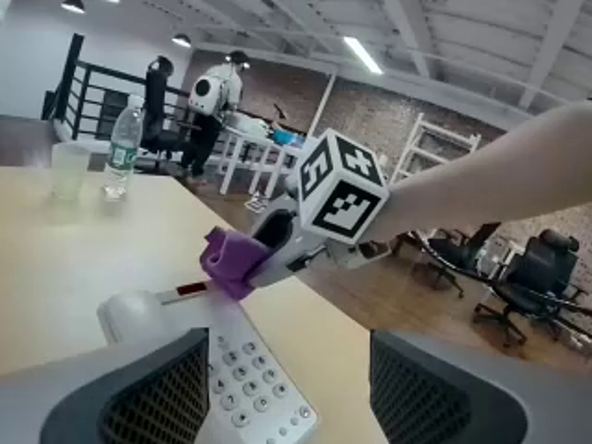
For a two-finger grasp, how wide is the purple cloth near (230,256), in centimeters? 6.0
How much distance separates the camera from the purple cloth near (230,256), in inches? 12.0
